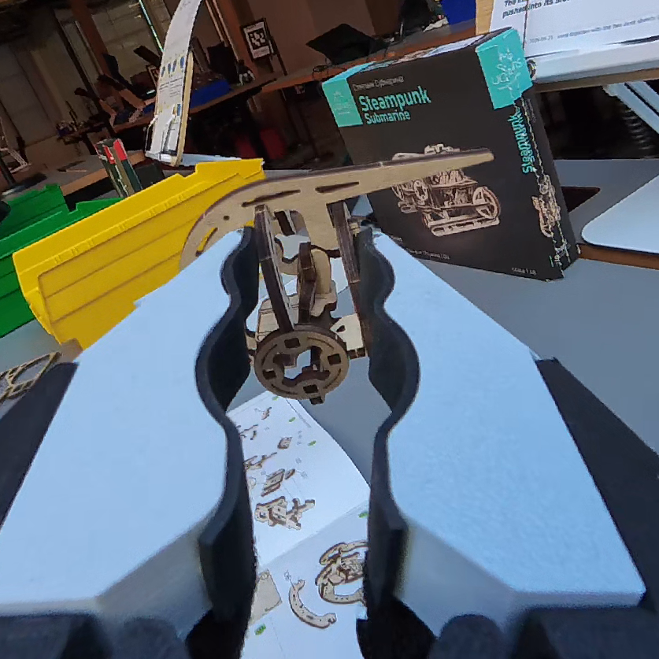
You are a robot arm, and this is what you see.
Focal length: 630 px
The 3D distance between pixel (x=172, y=597) and pixel (x=480, y=629) comes to 3.2 centimetres.
The range from the camera to pixel (x=472, y=268) is 51.5 centimetres.
The camera sees pixel (x=385, y=127) at a depth of 49.5 centimetres.
Of pixel (x=172, y=597) and pixel (x=272, y=429), the one farther from the camera is pixel (x=272, y=429).
The distance between the lens and pixel (x=533, y=457) is 8.0 centimetres.
Pixel (x=480, y=629) has a depth from the camera of 6.3 centimetres.
